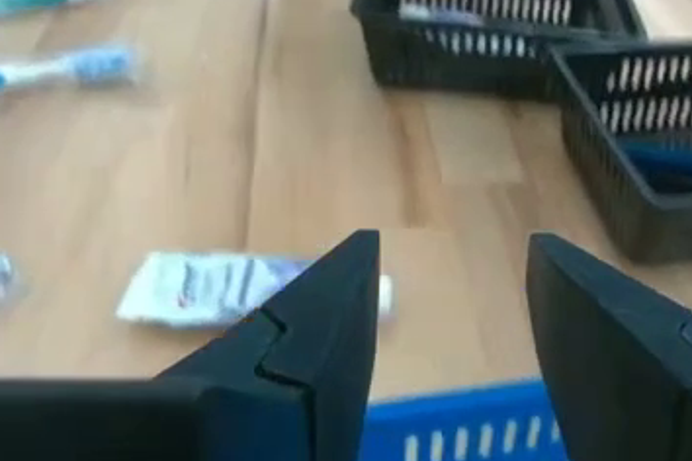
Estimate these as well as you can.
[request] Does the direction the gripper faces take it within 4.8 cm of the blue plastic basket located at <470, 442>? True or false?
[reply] false
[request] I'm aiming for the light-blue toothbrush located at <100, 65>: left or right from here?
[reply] Confirmed: left.
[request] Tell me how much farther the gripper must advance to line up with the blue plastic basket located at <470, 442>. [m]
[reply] Still 0.038 m.
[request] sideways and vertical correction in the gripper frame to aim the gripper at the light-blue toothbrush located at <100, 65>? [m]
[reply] It's 0.184 m to the left and 0.027 m down in the gripper's frame.
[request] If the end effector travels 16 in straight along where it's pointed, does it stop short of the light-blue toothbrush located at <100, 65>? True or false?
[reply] false
